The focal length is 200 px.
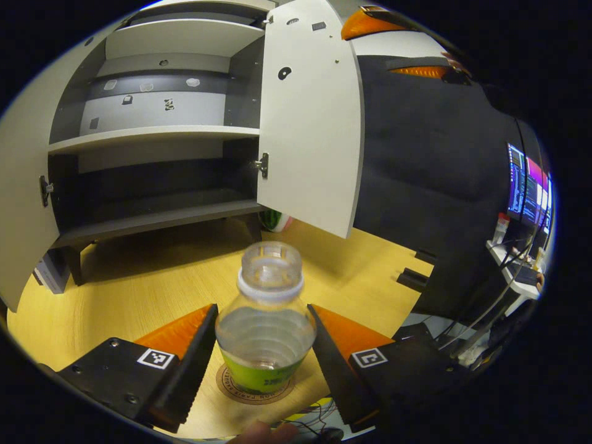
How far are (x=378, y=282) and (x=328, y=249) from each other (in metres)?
0.173

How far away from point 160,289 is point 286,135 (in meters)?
0.406

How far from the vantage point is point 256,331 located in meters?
0.090

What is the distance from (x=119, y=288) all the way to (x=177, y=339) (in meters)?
0.322

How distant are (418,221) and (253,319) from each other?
1.368 m

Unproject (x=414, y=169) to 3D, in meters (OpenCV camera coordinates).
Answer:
(0.753, -0.366, 1.035)

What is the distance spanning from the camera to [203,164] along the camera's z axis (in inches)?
22.08

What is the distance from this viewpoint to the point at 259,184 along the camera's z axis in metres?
0.428

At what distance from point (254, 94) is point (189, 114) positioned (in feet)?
0.821

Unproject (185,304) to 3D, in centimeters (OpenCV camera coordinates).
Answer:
(-17.6, 15.6, 26.0)

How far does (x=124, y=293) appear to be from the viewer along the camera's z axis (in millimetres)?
235

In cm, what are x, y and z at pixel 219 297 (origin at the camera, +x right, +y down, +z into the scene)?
(-12.5, 14.8, 29.5)

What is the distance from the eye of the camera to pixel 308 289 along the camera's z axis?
0.355m

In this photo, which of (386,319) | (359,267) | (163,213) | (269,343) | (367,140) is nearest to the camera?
(269,343)

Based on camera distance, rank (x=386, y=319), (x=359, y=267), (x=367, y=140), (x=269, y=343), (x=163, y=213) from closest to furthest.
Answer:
(x=269, y=343) → (x=386, y=319) → (x=163, y=213) → (x=359, y=267) → (x=367, y=140)

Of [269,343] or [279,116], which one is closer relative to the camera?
[269,343]

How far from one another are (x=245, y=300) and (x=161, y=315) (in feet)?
0.817

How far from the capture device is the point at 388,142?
93.5 centimetres

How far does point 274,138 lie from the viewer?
36.9cm

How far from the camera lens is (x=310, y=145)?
308mm

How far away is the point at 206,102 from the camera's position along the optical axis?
0.502 meters

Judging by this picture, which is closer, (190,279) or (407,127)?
(190,279)

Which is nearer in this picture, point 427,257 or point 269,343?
point 269,343
